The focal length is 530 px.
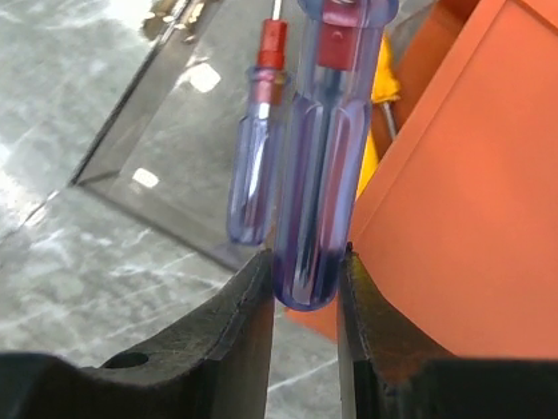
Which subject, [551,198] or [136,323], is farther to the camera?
[136,323]

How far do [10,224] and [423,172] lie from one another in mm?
254

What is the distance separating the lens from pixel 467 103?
0.19 m

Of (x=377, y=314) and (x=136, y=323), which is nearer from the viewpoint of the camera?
(x=377, y=314)

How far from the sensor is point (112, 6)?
0.32m

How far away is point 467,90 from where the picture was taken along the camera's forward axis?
193mm

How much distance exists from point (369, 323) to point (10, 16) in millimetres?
309

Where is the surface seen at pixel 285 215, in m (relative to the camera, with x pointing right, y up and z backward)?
(0.002, -0.001, -0.133)

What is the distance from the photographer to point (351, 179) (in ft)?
0.42

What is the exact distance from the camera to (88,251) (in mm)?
334

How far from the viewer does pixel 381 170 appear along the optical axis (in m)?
0.19

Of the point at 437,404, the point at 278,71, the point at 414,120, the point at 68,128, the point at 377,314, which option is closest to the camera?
the point at 437,404

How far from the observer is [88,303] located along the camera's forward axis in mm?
339

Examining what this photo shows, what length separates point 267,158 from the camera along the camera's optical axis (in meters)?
0.24

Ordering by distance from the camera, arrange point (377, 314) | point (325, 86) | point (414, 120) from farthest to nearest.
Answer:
1. point (414, 120)
2. point (325, 86)
3. point (377, 314)

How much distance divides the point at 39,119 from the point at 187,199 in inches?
3.86

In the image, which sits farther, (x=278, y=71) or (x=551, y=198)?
(x=278, y=71)

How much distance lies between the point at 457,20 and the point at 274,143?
11.1cm

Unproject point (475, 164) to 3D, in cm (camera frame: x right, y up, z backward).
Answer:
(7.6, 1.7, -19.8)

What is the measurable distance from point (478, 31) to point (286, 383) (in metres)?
0.18

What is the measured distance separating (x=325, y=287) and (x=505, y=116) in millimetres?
127

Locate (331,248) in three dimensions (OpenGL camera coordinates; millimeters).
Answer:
(14, -10, -133)

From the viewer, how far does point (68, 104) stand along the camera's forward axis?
0.32m
